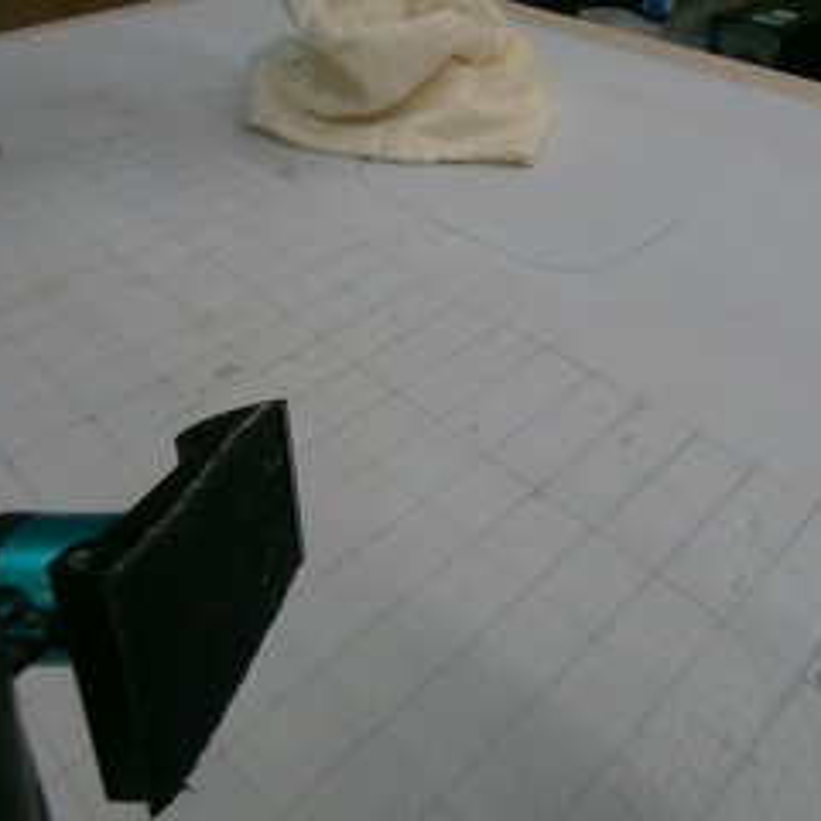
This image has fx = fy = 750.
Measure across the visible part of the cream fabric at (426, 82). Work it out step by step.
True size ≈ 15.6 cm
Edge pixels: (248, 82), (545, 82)
Apparent size = 545 − 248 = 297 px
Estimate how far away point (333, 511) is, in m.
0.194
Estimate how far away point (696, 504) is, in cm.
19.6
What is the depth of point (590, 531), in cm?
19.0
